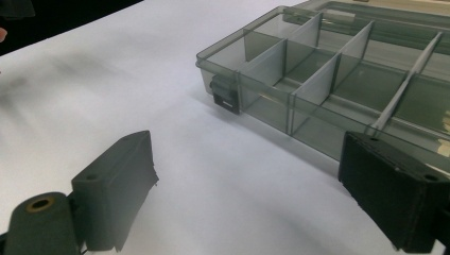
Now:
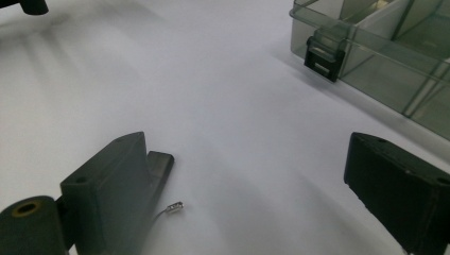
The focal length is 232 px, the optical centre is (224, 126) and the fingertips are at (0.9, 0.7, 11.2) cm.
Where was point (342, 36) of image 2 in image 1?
[230, 80]
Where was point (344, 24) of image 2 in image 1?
[230, 71]
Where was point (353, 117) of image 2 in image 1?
[254, 141]
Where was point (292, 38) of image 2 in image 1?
[204, 82]
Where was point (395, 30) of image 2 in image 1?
[283, 67]
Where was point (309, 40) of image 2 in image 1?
[211, 84]
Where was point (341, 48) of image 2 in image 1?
[232, 88]
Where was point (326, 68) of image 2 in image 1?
[230, 104]
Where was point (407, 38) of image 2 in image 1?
[295, 72]
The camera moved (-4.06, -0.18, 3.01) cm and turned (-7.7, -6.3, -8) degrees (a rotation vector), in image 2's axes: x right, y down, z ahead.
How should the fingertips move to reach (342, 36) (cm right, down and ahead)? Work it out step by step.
In image 1: (230, 80)
Lens distortion: small
Without the rotation = (230, 80) rotated by (7.7, 6.3, 8) degrees = (265, 49)
Disparity in x = 265 - 342 = -77 px
Pixels from centre = 265 - 224 = 41 px
Depth = (focal length * move right - pixels from centre * move ahead) / disparity = (232 * (-4.06) - 41 * 3.01) / (-77) = (-941.92 - 123.41) / (-77) = -1065.33 / (-77) = 13.8 cm
Right of the camera = (x - centre x) * depth / focal length = (342 - 224) * 13.8 / 232 = 7.0 cm
Down from the camera = (y - centre y) * depth / focal length = (36 - 126) * 13.8 / 232 = -5.4 cm
From the fingertips = (right, down, depth) - fingertips = (7.0, -5.4, 13.8) - (0.9, 0.7, 11.2) = (6.1, -6.1, 2.6) cm
Between the fingers? no
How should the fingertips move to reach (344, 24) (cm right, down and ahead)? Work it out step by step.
In image 1: (230, 71)
Lens distortion: small
Without the rotation = (230, 71) rotated by (7.7, 6.3, 8) degrees = (267, 39)
Disparity in x = 267 - 344 = -77 px
Pixels from centre = 267 - 224 = 43 px
Depth = (focal length * move right - pixels from centre * move ahead) / disparity = (232 * (-4.06) - 43 * 3.01) / (-77) = (-941.92 - 129.43) / (-77) = -1071.35 / (-77) = 13.9 cm
Right of the camera = (x - centre x) * depth / focal length = (344 - 224) * 13.9 / 232 = 7.2 cm
Down from the camera = (y - centre y) * depth / focal length = (24 - 126) * 13.9 / 232 = -6.1 cm
From the fingertips = (right, down, depth) - fingertips = (7.2, -6.1, 13.9) - (0.9, 0.7, 11.2) = (6.3, -6.8, 2.7) cm
Between the fingers? no
